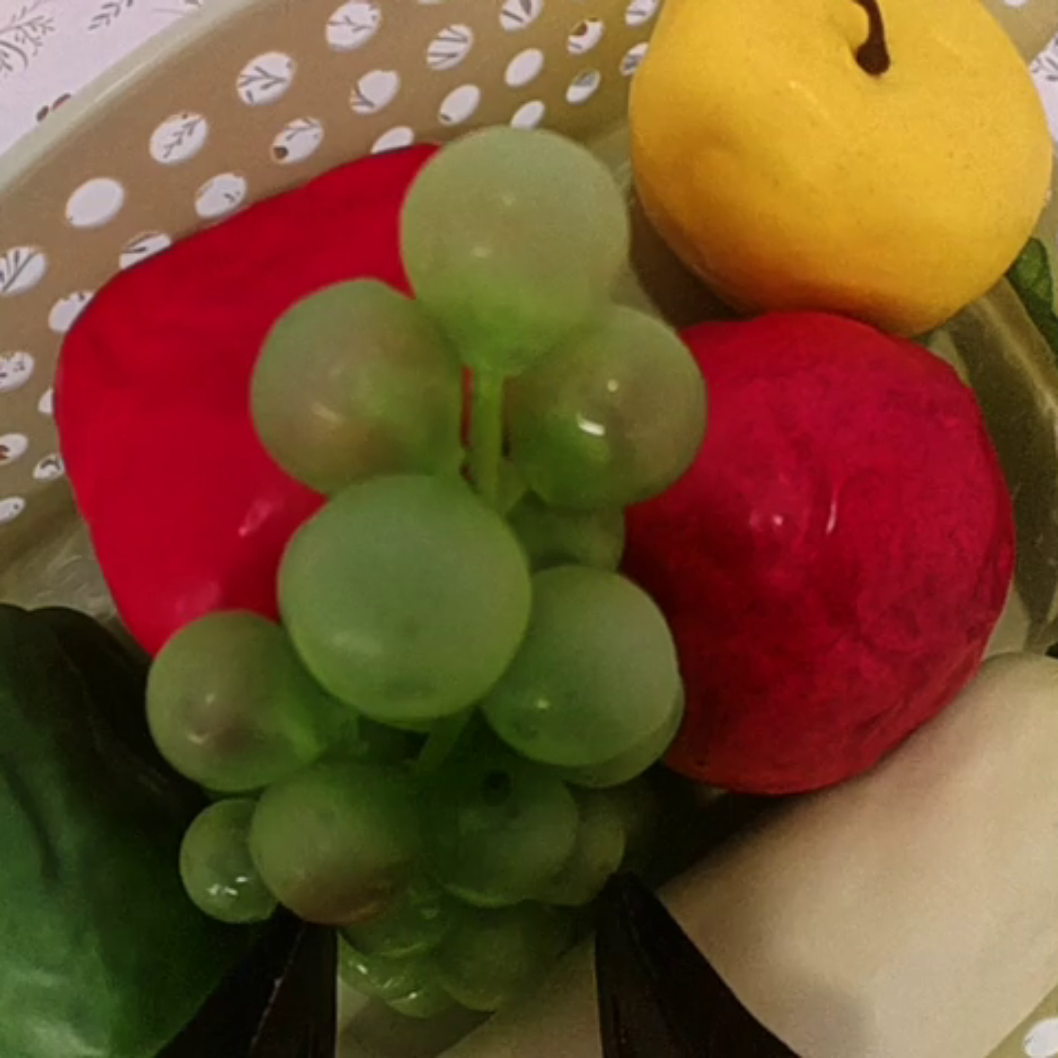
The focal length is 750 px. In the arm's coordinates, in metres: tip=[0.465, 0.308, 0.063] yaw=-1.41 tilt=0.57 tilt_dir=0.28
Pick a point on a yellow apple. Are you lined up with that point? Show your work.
Yellow apple: at (845, 155)
Spot straight below the gripper: (464, 909)
Offset right in the picture ≈ 0.058 m
Offset up in the picture ≈ 0.103 m
Picture right, in the arm's axes = (cos(yaw), sin(yaw)) = (cos(-1.41), sin(-1.41)) = (0.160, -0.987)
Picture up, in the arm's axes = (-sin(yaw), cos(yaw)) = (0.987, 0.160)
Move = offset right × picture right + offset up × picture up = 0.058 × (0.160, -0.987) + 0.103 × (0.987, 0.160) = (0.111, -0.041) m
Target = tip + move = (0.465, 0.308) + (0.111, -0.041) = (0.576, 0.267) m
Length of the move = √(0.111² + (-0.041)²) = 0.118 m
Lined up (within 0.02 m)? 0.118 ≥ 0.02, so no
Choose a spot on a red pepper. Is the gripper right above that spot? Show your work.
Red pepper: at (190, 508)
Spot straight below the gripper: (464, 909)
Offset right in the picture ≈ -0.030 m
Offset up in the picture ≈ 0.053 m
Picture right, in the arm's axes = (cos(yaw), sin(yaw)) = (cos(-1.41), sin(-1.41)) = (0.160, -0.987)
Picture up, in the arm's axes = (-sin(yaw), cos(yaw)) = (0.987, 0.160)
Move = offset right × picture right + offset up × picture up = -0.030 × (0.160, -0.987) + 0.053 × (0.987, 0.160) = (0.048, 0.038) m
Target = tip + move = (0.465, 0.308) + (0.048, 0.038) = (0.513, 0.346) m
Length of the move = √(0.048² + 0.038²) = 0.061 m
Lined up (within 0.02 m)? 0.061 ≥ 0.02, so no
